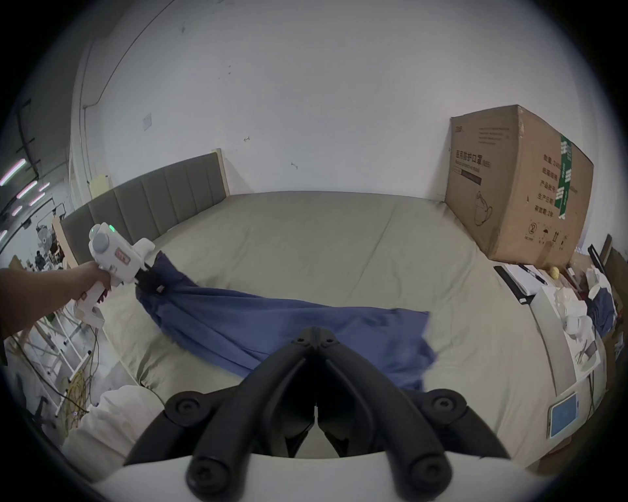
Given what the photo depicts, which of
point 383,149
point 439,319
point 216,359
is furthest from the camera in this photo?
point 383,149

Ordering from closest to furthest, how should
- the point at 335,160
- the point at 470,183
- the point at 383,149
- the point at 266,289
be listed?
the point at 266,289, the point at 470,183, the point at 383,149, the point at 335,160

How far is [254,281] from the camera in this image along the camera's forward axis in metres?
0.44

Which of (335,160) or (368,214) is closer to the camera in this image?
(368,214)

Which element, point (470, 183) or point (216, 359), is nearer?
point (216, 359)

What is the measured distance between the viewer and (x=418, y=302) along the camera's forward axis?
337mm

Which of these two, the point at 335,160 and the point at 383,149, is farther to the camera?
the point at 335,160

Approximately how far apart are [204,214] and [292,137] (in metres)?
0.71

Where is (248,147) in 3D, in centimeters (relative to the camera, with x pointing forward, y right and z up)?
(110.0, -44.9, 71.6)

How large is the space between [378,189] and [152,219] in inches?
50.84

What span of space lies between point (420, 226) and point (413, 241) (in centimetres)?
13.9

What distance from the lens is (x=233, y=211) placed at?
935 millimetres

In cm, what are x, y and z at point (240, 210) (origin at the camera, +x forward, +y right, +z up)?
(93.4, -39.1, 21.9)

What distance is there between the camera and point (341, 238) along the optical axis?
58.5 centimetres

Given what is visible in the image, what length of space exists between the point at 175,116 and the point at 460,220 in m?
2.25

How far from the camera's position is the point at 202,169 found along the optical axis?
103.2 cm

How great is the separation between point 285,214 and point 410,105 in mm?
880

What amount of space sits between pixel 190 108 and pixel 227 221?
4.006 feet

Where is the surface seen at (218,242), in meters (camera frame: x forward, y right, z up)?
(0.640, -0.358, 0.036)

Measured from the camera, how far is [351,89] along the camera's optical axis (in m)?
0.74

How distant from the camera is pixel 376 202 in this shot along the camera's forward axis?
34.00 inches

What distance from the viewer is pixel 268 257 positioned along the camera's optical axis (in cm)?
52.1

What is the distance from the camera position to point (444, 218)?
68.8 cm
